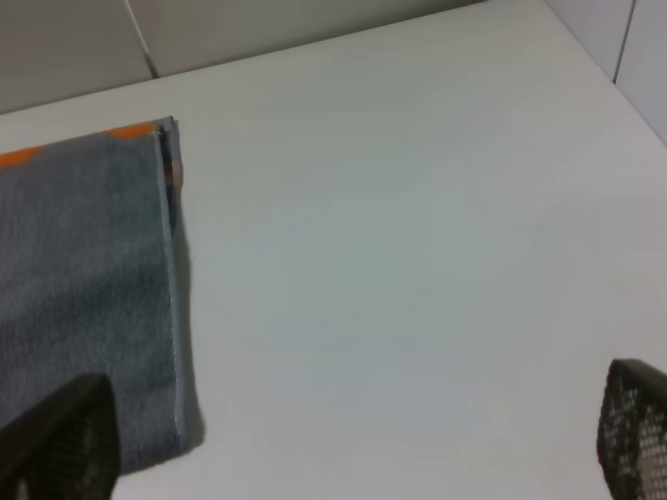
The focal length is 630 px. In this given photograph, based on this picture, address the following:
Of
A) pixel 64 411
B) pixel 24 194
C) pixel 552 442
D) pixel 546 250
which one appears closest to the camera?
pixel 64 411

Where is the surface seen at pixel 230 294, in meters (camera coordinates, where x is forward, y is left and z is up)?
(0.453, 0.075, -0.031)

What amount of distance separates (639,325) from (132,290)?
34.3 cm

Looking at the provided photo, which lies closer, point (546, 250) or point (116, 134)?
point (546, 250)

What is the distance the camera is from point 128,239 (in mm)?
492

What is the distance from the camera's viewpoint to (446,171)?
1.673 ft

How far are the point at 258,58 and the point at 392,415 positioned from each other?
397mm

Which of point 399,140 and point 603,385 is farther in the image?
point 399,140

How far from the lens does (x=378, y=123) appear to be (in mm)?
555

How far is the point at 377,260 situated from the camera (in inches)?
18.08

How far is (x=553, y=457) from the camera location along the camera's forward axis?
0.36m

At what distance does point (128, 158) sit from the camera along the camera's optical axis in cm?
55.5

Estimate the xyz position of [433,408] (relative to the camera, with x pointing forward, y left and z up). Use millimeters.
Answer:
(383, -58, -95)

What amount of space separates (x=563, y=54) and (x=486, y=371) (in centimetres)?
34.2

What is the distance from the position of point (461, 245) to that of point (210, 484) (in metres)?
0.23

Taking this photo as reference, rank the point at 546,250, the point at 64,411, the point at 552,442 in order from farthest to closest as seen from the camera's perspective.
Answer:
the point at 546,250, the point at 552,442, the point at 64,411

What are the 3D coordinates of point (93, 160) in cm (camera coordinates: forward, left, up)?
(55.7, 21.1, 7.8)

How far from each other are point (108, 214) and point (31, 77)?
0.20 metres

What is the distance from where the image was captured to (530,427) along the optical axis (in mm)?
372

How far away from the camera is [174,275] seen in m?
0.47

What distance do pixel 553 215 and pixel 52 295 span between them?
0.37 metres

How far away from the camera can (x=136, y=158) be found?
55.4 centimetres
